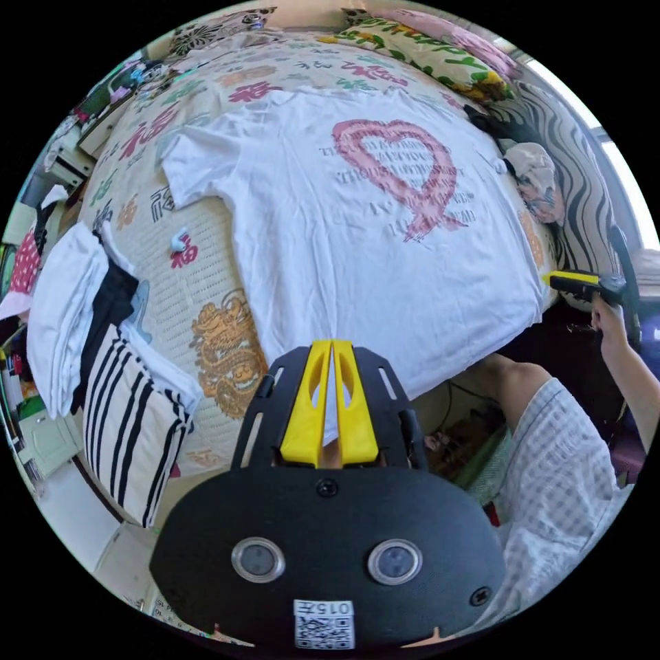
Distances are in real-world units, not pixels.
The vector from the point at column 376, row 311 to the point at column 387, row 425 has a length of 22 cm.
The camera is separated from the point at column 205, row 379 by 25 cm.
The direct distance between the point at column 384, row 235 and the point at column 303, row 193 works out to 14 cm.
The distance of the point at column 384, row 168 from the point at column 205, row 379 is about 46 cm.
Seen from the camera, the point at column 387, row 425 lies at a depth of 7 cm.
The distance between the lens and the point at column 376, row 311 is 28 cm.
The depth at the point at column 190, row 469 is 25 cm.
